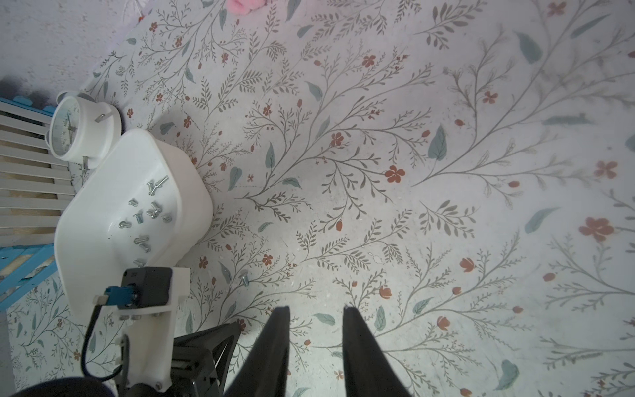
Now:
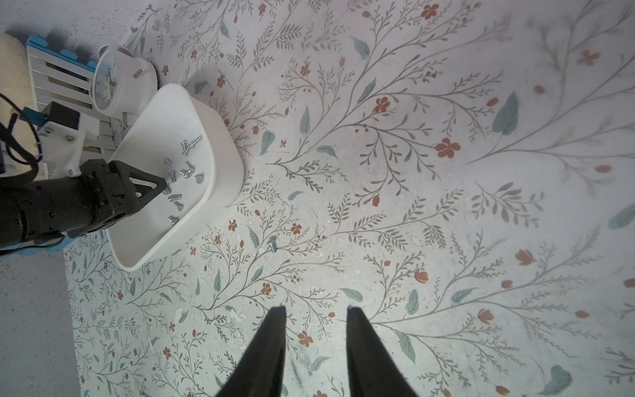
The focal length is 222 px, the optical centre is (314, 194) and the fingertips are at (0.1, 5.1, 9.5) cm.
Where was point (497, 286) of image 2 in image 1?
[449, 294]
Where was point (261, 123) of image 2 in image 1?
[228, 160]
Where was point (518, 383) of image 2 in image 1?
[477, 382]
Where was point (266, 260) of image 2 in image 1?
[239, 294]
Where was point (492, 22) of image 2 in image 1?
[417, 70]
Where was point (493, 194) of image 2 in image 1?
[436, 211]
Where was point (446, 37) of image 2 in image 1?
[383, 81]
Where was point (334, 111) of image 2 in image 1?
[296, 146]
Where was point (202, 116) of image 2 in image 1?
[168, 158]
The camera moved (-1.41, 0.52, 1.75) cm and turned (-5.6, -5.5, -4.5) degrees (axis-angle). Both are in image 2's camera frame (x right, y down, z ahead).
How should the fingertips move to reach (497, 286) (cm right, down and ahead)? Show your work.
In image 1: (449, 294)
Lens distortion: small
Corrected for the turn = (449, 294) rotated by (5.6, 5.5, 4.5) degrees = (466, 285)
Parallax in x = 466 - 497 = -31 px
Pixels from centre = 466 - 314 = 152 px
Depth = (focal length * move right - pixels from centre * move ahead) / parallax = (222 * (-1.41) - 152 * 1.75) / (-31) = (-313.02 - 266) / (-31) = -579.02 / (-31) = 18.7 cm
Right of the camera: about 15.4 cm
Down from the camera: about 7.3 cm
Offset = (right, down, depth) - fingertips = (15.4, 7.3, 18.7) - (0.1, 5.1, 9.5) = (15.3, 2.2, 9.2) cm
Would closing now pinch that exact spot? no
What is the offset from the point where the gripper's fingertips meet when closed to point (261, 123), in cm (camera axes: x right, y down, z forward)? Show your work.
In image 1: (228, 160)
Lens distortion: small, but non-square pixels can throw off triangulation
Depth by eye: about 30.1 cm
Right of the camera: about -7.2 cm
Down from the camera: about -8.9 cm
Offset = (right, down, depth) - fingertips = (-7.2, -8.9, 30.1) - (0.1, 5.1, 9.5) = (-7.3, -14.0, 20.6) cm
Would closing now pinch that exact spot? no
